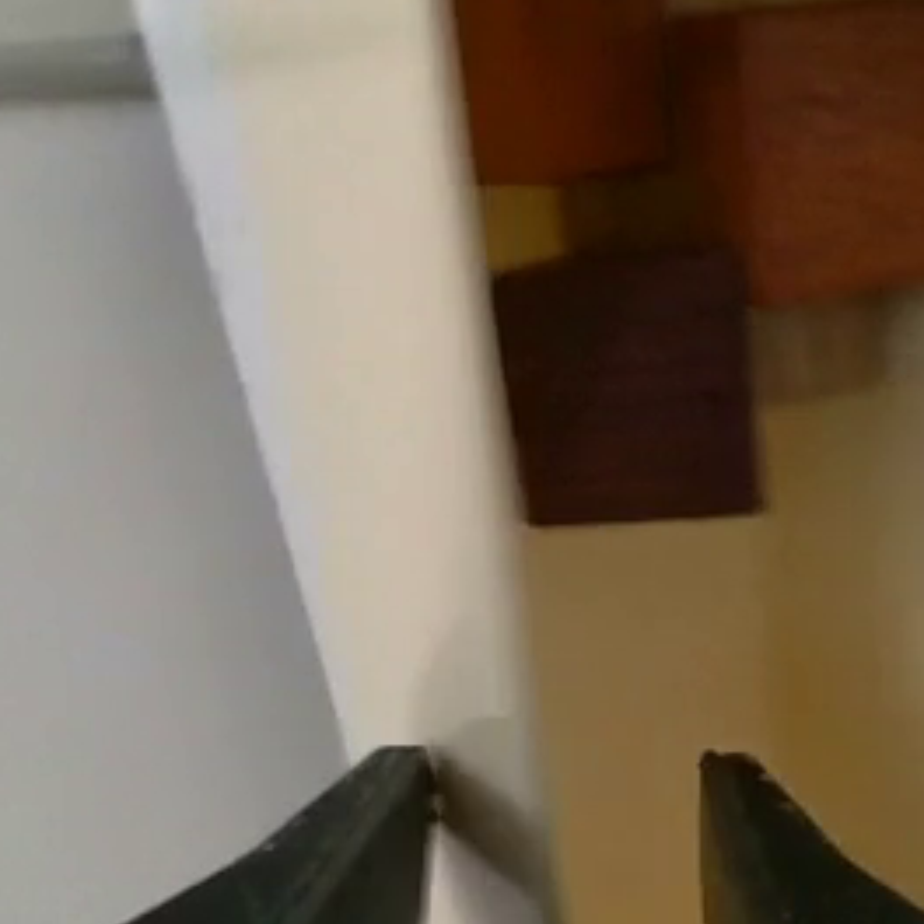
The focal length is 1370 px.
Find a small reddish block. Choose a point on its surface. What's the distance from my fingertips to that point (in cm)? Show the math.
Where the fingertips would meet: at (554, 774), depth ≈ 14.9 cm
Small reddish block: at (820, 106), depth ≈ 14.3 cm
Ahead = object depth - fingertip depth = 14.3 - 14.9 = -0.6 cm
Right of the fingertips ≈ 2.8 cm
Down from the fingertips ≈ -7.1 cm
Straight-line distance = √(ahead² + right² + down²) = √((-0.6)² + 2.8² + (-7.1)²) = 7.7 cm
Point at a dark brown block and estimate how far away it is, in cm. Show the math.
Position in the image: (617, 344)
Opposite edges: (616, 257), (636, 519)
Size in the image = √((636 - 616)² + (519 - 257)²) = 263 px
True size ≈ 2.8 cm
Depth = focal length × true size / size in the image = 1370 × 2.8 / 263 = 14.6 cm
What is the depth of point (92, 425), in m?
0.574
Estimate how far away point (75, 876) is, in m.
0.543
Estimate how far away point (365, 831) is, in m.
0.117
